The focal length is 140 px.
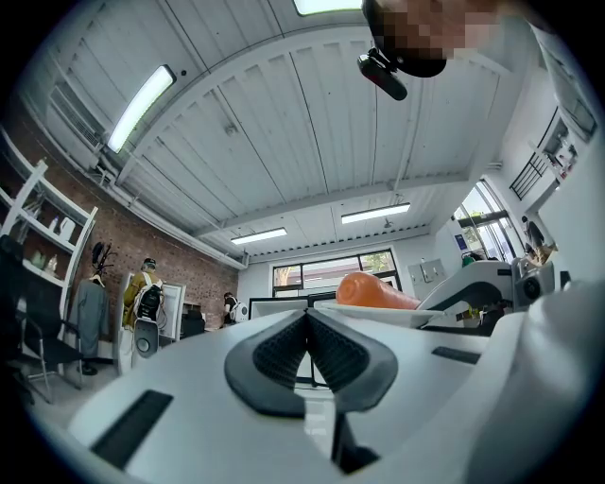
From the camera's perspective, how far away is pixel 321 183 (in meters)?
2.090

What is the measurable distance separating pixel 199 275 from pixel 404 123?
4.656 meters

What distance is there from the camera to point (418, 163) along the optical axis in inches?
66.00

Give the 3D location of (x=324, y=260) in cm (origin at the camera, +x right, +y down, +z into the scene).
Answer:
(57.9, 57.0, 406.0)

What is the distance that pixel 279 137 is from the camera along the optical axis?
1.429 m

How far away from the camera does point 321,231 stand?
3327 millimetres

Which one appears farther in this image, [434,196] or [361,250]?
[361,250]

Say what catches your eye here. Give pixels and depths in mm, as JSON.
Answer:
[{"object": "carrot", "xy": [373, 291], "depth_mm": 106}]

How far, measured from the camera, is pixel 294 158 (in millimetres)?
1691

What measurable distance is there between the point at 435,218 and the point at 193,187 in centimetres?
532.2

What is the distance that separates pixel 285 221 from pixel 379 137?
7.104ft

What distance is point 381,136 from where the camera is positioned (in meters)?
1.409

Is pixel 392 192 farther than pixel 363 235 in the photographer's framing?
No

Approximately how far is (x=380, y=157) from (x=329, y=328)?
7.359 ft

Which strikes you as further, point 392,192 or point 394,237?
point 394,237

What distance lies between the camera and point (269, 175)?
1891mm

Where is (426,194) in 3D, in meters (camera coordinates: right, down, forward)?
(2.428, -0.925, 2.262)

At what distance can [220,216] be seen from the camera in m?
2.565
